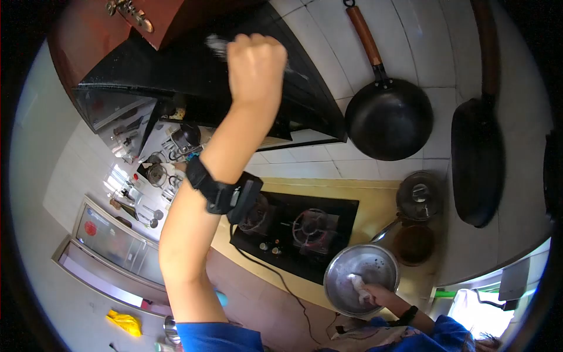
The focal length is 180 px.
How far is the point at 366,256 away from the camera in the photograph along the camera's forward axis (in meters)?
0.608

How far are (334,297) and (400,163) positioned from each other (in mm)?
602

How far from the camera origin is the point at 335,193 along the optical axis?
88.7cm

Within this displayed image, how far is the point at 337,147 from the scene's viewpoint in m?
0.787

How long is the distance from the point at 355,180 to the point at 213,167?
30.29 inches

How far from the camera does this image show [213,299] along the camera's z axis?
6.94 inches

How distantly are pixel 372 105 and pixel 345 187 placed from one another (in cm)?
52.4

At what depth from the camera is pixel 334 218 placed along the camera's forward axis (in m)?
0.795

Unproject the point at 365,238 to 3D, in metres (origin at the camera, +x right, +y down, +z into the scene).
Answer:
(0.343, 0.261, 0.676)

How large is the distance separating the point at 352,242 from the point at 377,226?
0.132 meters

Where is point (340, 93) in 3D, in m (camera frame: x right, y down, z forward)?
(0.168, -0.251, 0.484)

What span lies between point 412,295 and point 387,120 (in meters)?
0.621

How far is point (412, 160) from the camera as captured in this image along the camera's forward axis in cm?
58.4

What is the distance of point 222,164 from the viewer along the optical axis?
0.576ft

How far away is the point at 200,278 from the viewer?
0.175 meters

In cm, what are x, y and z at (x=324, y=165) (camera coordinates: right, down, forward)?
(19.8, -5.6, 88.0)

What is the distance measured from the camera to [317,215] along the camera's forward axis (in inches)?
32.74

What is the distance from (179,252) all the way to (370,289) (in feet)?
1.931
